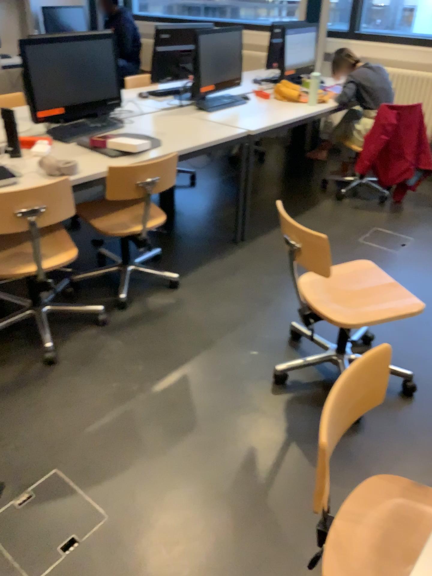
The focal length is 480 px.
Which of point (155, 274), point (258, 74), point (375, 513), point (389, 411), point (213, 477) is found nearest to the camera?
point (375, 513)

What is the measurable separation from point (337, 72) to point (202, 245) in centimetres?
178

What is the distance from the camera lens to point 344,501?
116cm

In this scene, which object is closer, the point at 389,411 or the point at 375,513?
the point at 375,513

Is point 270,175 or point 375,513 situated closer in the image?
point 375,513

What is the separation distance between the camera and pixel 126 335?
7.63 ft

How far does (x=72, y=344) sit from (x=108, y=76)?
5.07 ft

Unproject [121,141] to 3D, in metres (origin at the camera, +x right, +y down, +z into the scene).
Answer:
(-0.49, -0.73, 2.53)

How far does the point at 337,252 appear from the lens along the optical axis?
319 cm

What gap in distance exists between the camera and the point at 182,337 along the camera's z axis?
91.6 inches

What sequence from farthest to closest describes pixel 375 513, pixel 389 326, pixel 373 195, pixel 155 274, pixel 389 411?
pixel 373 195, pixel 155 274, pixel 389 326, pixel 389 411, pixel 375 513

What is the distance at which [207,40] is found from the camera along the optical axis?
10.7ft

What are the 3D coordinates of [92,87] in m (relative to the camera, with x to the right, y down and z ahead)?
(-0.68, -1.07, 2.67)

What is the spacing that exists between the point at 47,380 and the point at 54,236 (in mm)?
654

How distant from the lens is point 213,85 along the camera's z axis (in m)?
3.46

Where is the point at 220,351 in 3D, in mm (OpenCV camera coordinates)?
(25, 321, 2246)

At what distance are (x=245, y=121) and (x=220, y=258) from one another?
0.89 m

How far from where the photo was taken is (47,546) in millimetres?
1436

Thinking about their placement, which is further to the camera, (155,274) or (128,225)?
(155,274)

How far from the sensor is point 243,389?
6.68ft

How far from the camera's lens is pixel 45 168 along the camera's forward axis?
2.10 meters

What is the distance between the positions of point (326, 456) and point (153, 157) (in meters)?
1.60

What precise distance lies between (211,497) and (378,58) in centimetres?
430
